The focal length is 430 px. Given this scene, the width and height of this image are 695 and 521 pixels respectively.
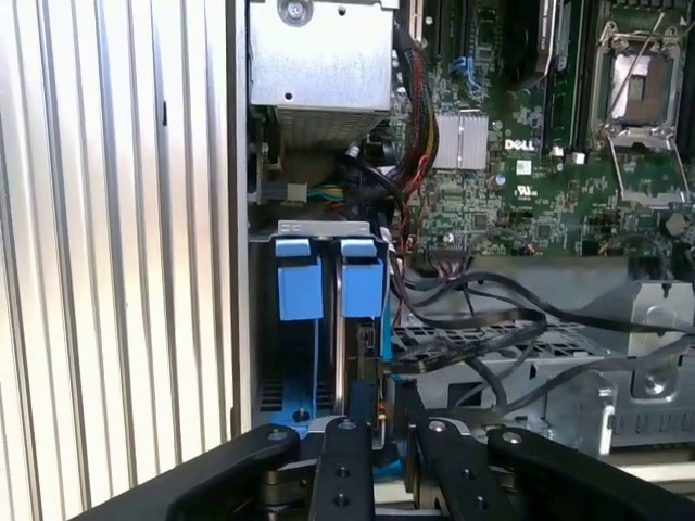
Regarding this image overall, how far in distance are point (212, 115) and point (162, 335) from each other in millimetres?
180

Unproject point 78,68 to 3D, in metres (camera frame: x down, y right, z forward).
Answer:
(-0.145, -0.197, 0.313)

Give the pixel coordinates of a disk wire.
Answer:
(479, 320)

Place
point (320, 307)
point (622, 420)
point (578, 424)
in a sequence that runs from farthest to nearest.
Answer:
point (622, 420) > point (578, 424) > point (320, 307)

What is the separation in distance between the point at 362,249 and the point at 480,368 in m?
0.142

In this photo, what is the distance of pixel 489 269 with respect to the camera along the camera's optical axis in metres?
0.377

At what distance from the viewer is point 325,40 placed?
18.5 cm

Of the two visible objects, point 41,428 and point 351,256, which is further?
point 41,428

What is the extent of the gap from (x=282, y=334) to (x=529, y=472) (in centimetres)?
27.0

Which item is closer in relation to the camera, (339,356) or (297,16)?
(297,16)

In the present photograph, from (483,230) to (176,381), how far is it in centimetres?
28.4

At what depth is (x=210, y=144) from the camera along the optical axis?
0.335 metres

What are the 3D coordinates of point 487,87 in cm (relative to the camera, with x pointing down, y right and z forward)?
(-14.3, 11.2, 34.2)

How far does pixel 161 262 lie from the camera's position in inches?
13.39

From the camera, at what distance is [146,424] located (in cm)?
35.4

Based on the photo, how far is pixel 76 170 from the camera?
0.321 metres

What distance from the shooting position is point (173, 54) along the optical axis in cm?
32.3

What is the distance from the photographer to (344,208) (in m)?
0.289
